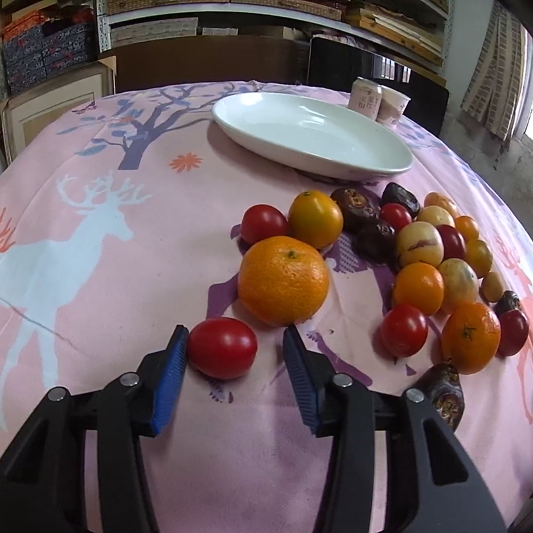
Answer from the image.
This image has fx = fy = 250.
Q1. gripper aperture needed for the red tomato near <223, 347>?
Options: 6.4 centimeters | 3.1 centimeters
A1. 3.1 centimeters

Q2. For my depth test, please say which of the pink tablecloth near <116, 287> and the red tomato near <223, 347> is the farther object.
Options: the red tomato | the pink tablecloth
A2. the pink tablecloth

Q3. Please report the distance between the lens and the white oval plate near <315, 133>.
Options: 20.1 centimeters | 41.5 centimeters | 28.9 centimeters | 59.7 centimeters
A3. 28.9 centimeters

